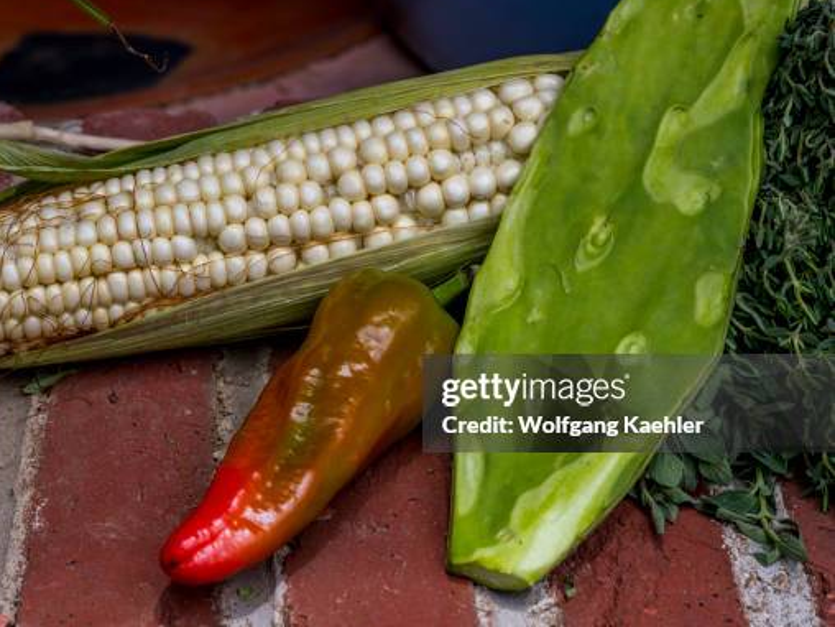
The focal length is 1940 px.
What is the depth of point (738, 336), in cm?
60.9
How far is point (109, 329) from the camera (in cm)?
64.0
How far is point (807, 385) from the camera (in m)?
0.592
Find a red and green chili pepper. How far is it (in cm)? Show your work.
Pixel: (316, 425)
Edges: (184, 583), (424, 287)
Apparent span = √((424 - 184)² + (583 - 287)²) = 381 px
Real span ≈ 11.5 cm
Distance from the camera = focal length × real span / apparent span = 1940 × 11.5 / 381 = 58.6 cm
